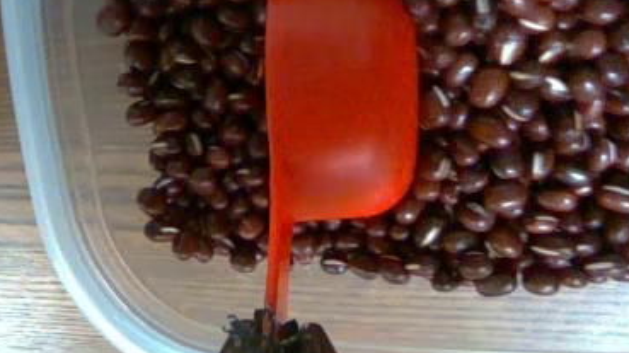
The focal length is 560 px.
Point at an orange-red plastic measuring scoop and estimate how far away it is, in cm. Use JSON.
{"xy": [340, 55], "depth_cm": 10.2}
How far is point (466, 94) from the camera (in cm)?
11.1
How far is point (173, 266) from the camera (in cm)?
19.3
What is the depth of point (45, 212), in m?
0.11
